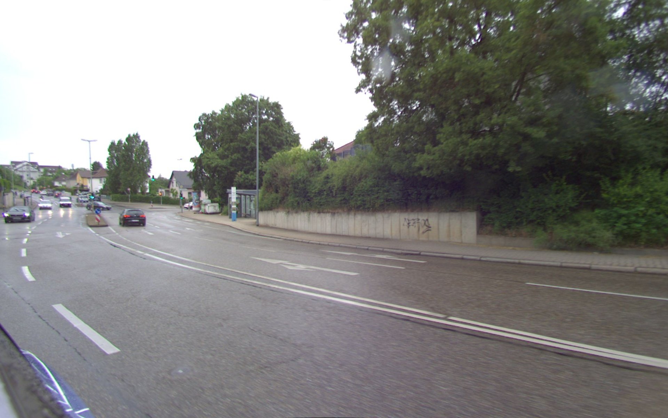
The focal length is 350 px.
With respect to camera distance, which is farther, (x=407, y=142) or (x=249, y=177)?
(x=249, y=177)

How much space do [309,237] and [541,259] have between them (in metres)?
11.9

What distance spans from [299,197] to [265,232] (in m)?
3.48

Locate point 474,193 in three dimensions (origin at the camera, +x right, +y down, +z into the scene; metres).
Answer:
(5.87, -0.57, 14.01)

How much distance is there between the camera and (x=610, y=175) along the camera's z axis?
35.3ft

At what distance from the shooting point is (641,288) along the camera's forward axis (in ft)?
31.7

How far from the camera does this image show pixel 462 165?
13658 millimetres

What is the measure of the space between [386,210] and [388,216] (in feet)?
1.16

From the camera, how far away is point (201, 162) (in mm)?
58898

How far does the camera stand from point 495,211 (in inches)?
515

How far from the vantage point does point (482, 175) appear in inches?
524

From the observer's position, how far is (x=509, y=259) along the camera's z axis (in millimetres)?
10339

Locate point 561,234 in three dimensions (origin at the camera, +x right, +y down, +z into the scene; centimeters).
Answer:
(747, 84, 1114)

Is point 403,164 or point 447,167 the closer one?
point 447,167

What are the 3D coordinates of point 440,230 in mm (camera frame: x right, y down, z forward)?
(4633, 923, 14374)

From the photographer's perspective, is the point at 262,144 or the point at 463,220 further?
the point at 262,144

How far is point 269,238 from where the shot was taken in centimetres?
2094

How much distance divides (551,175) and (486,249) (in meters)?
4.68

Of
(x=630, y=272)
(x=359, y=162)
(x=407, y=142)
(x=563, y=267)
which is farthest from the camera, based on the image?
(x=359, y=162)

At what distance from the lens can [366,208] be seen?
58.0 ft

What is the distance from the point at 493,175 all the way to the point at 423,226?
343 cm

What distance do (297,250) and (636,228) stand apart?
11.0 meters

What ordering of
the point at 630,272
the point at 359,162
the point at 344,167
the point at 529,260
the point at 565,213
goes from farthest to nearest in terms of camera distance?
the point at 344,167, the point at 359,162, the point at 565,213, the point at 529,260, the point at 630,272
